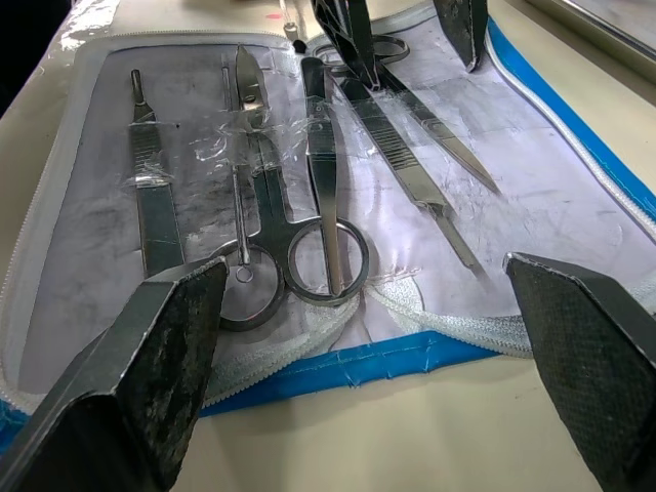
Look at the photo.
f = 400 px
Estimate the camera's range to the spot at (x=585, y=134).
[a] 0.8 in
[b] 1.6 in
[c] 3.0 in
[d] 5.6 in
[d]
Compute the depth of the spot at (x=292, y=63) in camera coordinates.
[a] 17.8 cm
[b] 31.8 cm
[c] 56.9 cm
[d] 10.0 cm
[a]
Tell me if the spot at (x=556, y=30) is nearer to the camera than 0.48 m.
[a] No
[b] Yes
[b]
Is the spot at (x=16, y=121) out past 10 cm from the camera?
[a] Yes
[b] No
[a]
